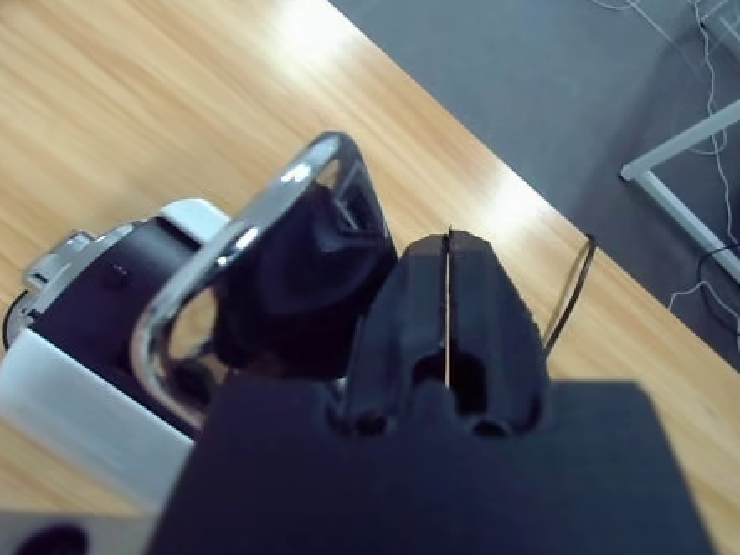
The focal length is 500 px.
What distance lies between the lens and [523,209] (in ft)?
1.678

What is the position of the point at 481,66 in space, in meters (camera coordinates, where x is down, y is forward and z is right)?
(-0.710, 1.619, 0.371)

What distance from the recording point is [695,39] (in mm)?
2203

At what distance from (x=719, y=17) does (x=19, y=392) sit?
3150 mm

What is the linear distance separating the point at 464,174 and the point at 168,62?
27.9cm

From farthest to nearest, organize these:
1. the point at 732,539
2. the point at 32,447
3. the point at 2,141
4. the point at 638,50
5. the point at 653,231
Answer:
the point at 638,50 → the point at 653,231 → the point at 732,539 → the point at 2,141 → the point at 32,447

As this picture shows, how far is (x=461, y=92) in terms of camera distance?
61.05 inches

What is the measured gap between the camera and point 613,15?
1999 millimetres

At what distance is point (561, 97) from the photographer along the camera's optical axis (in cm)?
171.4

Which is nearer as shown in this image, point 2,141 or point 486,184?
point 2,141

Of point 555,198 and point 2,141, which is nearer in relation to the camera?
point 2,141

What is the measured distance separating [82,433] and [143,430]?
0.060 feet

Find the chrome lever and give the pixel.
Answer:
(236,254)

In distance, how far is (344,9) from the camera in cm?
148.4

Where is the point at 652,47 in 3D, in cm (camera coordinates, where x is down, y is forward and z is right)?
(-101.6, 203.7, 123.6)

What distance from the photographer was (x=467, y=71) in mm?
1590

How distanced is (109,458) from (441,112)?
44.1 centimetres

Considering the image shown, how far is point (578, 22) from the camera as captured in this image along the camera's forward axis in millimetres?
1891
